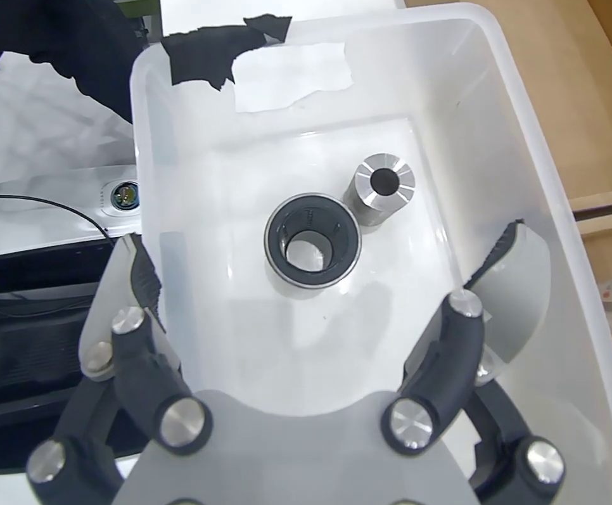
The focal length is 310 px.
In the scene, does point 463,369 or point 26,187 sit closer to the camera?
point 463,369

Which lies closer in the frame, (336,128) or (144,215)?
(144,215)

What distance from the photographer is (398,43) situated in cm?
15.7

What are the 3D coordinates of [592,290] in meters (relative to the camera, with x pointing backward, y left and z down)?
(-0.126, -0.126, 0.018)

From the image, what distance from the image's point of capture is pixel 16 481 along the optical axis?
41.5cm

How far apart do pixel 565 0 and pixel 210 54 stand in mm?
361

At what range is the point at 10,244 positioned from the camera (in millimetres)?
446

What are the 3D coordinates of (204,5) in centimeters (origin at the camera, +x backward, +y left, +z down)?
(-25.2, 9.7, -23.0)

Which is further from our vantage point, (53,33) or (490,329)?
(53,33)

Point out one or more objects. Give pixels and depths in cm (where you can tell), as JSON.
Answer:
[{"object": "silver slotted metal cylinder", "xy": [384, 191], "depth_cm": 18.4}, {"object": "clear plastic bin", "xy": [324, 27]}]

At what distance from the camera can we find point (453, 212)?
219mm

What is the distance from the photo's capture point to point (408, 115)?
23.3 centimetres

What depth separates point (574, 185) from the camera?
8.95 inches

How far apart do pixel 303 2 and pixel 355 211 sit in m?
0.214

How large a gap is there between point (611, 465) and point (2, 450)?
0.710m

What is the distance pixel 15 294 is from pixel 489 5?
0.851 metres

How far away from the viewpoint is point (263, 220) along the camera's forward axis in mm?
230

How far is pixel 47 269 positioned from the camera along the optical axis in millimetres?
510
